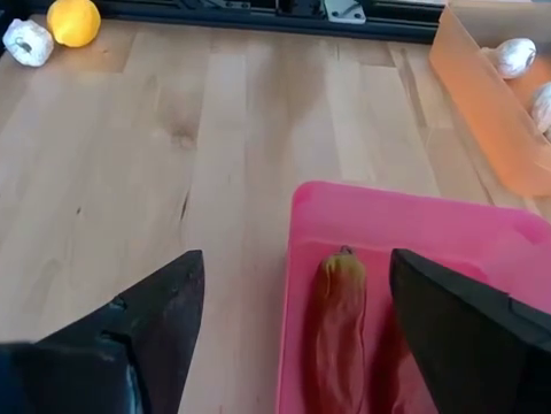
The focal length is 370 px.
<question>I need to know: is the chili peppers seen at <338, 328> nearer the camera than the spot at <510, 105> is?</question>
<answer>yep</answer>
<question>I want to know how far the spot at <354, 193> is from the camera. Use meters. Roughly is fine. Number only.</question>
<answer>0.27</answer>
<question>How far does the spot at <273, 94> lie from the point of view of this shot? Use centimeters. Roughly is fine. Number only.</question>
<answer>42</answer>
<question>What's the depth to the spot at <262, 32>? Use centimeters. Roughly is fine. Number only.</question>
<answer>49</answer>
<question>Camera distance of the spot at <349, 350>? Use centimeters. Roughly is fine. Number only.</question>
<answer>24</answer>
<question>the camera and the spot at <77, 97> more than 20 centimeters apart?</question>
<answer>yep</answer>
